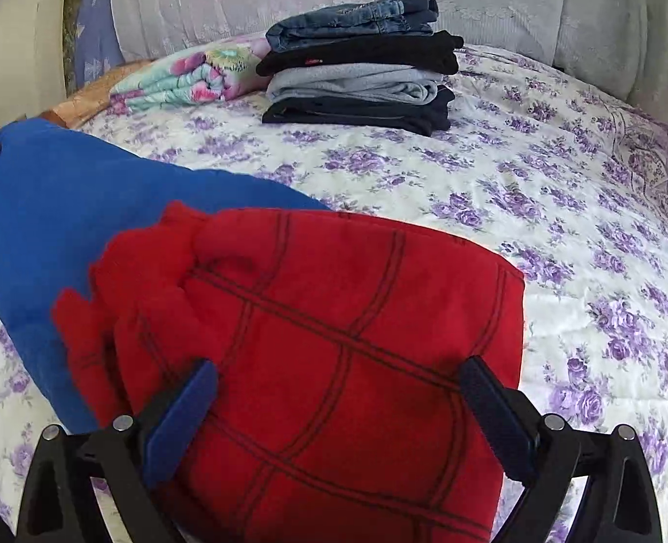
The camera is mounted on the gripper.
Operator: Tell me how far it is between the folded floral blanket at (182, 77) and the spot at pixel (424, 23). Roughly is fine. Don't use digits.
Robot: forty-four centimetres
Operator: Say the depth of the spot at pixel (227, 408). Roughly is fine. Don't use digits.
Robot: ten centimetres
Operator: does the pants at (328, 331) sit closer to the lens than the spot at pixel (449, 141) does
Write 1 for yes and 0 for no.
Robot: 1
Operator: Out of the spot at pixel (576, 321) and the folded floral blanket at (182, 77), which is closer in?
Robot: the spot at pixel (576, 321)
Operator: Length of the straight line joining the pants at (328, 331) and the spot at pixel (524, 421)? Roughly is fine. Don't use digits.
Robot: seven centimetres
Operator: Give me the depth of the spot at pixel (424, 23). Roughly is fine. Don't use digits.
Robot: twenty-nine centimetres
